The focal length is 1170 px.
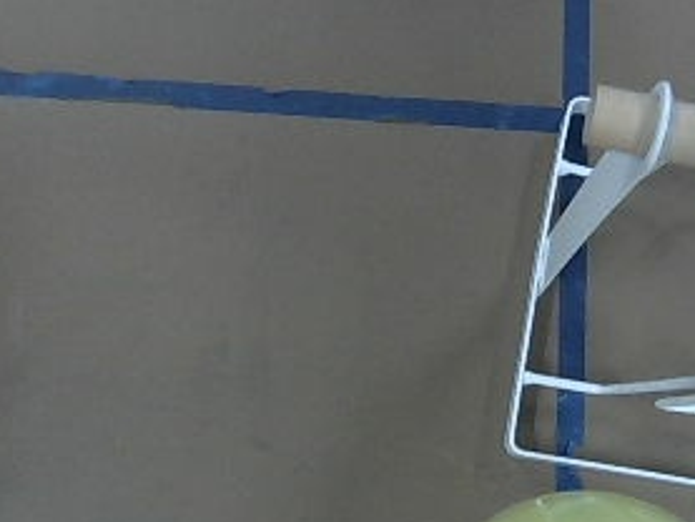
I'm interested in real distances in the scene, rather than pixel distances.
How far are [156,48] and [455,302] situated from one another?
0.14 metres

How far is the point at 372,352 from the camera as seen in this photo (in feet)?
1.36

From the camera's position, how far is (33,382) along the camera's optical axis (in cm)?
41.5

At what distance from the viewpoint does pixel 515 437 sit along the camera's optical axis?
40.4 centimetres

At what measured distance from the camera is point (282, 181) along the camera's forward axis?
1.405 feet

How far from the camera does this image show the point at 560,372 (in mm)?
409

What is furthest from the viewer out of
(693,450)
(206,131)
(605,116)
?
(206,131)

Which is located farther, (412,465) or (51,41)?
(51,41)

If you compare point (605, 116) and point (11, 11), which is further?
point (11, 11)

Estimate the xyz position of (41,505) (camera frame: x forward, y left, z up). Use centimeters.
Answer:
(40.5, 10.2, -8.3)

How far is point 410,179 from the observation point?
42.7 centimetres

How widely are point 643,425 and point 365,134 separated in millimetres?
146

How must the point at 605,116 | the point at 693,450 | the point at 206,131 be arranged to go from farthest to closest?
the point at 206,131, the point at 693,450, the point at 605,116

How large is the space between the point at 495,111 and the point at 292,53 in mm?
77

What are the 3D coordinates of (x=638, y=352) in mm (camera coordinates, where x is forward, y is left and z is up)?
(410, -104, -33)

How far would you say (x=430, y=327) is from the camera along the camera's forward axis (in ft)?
1.36

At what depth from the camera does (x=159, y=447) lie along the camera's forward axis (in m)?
0.41

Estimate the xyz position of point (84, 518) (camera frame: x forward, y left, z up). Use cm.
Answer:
(40.4, 8.8, -8.7)

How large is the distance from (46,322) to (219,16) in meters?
0.13

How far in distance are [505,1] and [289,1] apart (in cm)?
8.0

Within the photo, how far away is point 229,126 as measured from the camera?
1.420 ft

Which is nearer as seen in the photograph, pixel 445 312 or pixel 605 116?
pixel 605 116

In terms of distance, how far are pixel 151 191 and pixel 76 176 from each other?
0.03m
